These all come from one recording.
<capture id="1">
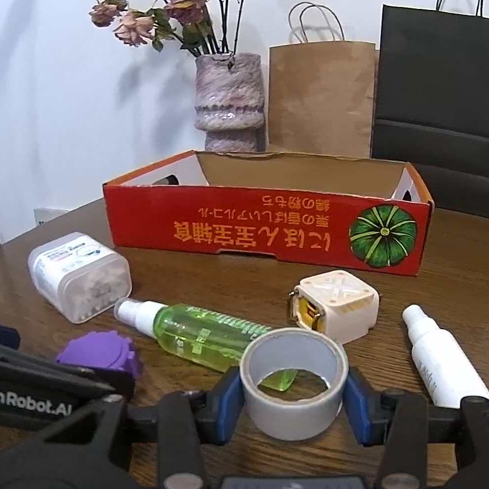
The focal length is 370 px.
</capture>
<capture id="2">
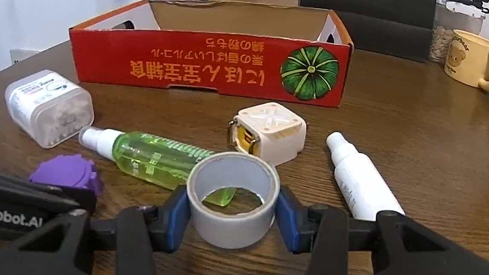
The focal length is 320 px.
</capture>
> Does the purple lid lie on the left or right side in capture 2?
left
